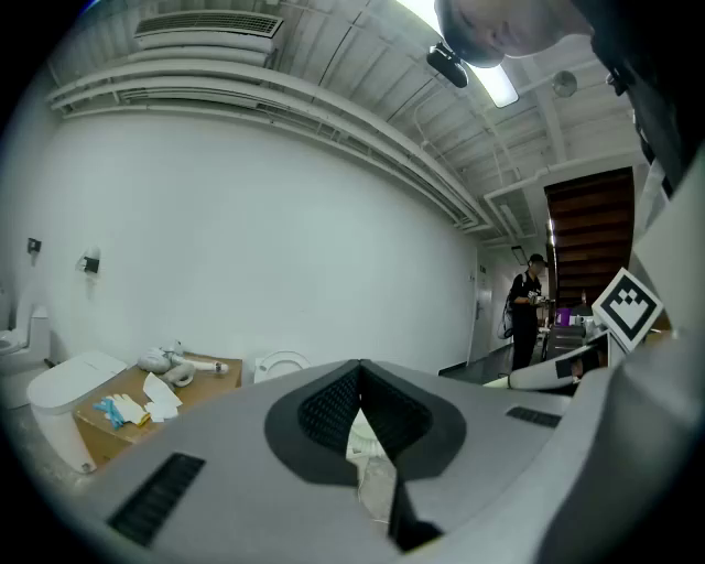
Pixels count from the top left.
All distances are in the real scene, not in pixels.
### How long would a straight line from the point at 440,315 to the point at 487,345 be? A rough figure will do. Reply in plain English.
As the crow flies, the point at 440,315 to the point at 487,345 is 211 cm.

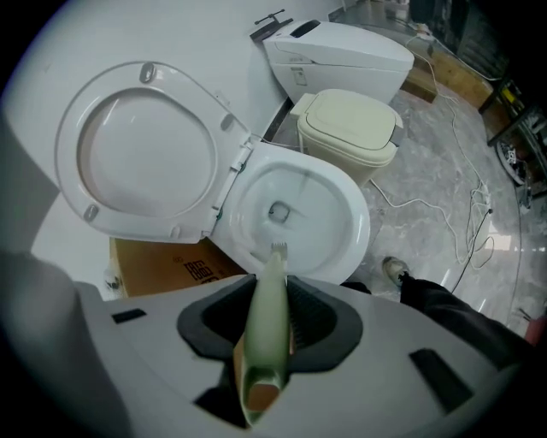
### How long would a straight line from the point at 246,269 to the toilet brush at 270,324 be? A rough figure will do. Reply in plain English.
As the crow flies, the point at 246,269 to the toilet brush at 270,324 is 28 cm.

